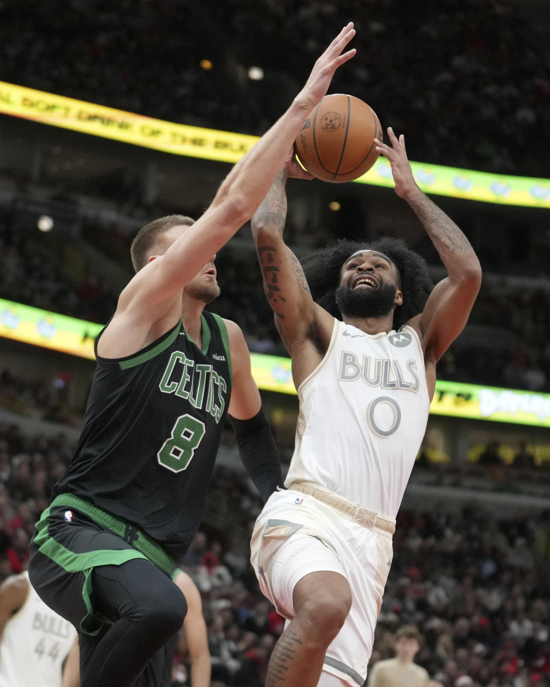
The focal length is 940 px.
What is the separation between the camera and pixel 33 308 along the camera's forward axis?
2118cm

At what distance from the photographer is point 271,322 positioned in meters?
24.2

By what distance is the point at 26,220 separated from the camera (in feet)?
76.0

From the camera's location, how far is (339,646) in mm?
4010

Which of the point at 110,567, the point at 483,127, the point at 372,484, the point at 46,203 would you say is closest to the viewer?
the point at 110,567

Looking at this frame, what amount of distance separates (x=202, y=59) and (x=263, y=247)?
25542 mm

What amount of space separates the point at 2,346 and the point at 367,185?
10573 mm

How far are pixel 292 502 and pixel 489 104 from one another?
2614cm

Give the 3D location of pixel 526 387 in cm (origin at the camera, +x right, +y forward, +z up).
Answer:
(656, 2441, -114)

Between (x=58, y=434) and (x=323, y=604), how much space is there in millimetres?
17130

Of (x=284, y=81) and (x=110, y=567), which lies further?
(x=284, y=81)

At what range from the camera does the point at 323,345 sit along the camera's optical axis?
456 cm

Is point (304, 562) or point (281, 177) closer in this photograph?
point (304, 562)

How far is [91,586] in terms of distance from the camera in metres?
3.23

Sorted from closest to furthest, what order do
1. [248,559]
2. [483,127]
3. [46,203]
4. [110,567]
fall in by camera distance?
[110,567]
[248,559]
[46,203]
[483,127]

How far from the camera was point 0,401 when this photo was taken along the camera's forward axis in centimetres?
2028

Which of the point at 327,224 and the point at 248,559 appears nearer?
the point at 248,559

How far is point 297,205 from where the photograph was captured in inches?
1135

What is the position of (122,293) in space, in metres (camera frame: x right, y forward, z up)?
(-0.62, 3.82, 0.20)

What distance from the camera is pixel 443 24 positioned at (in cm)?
2969

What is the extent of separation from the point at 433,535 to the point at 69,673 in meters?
16.0

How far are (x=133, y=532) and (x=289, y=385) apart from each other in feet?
63.4

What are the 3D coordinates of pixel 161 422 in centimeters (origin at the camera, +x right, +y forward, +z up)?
(-44, 365, -31)
